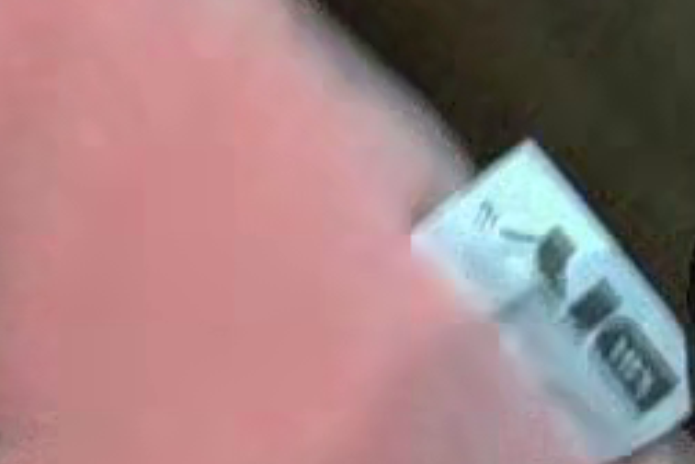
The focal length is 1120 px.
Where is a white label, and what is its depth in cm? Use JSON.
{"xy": [558, 294], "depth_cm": 10.9}
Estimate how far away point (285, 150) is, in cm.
11.4
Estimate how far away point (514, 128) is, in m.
0.121
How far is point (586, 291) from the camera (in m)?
0.109
